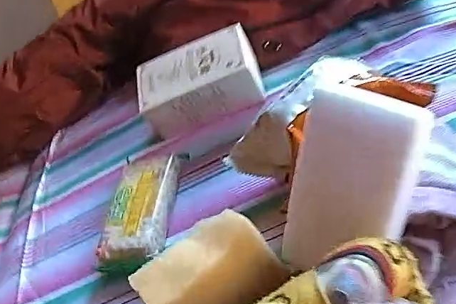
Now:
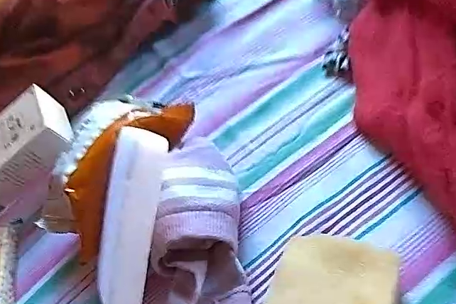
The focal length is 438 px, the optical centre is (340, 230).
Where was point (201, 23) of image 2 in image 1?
[408, 16]
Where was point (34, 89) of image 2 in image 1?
[236, 28]
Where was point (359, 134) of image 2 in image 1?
out of view
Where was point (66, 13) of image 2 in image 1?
out of view
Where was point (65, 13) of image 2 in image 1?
out of view
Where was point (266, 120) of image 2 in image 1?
out of view
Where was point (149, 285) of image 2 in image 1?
hidden
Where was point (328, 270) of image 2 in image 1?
out of view
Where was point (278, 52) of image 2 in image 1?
out of view
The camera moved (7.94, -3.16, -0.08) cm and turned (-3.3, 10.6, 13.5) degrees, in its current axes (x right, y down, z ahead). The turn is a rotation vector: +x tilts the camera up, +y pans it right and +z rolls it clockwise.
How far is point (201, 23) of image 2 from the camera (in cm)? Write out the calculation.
Match in image 1: (408, 16)
Lens distortion: too large to triangulate
Estimated depth: about 37.1 cm
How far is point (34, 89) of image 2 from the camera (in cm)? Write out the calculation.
Match in image 1: (236, 28)
Lens distortion: too large to triangulate
Estimated depth: about 28.9 cm
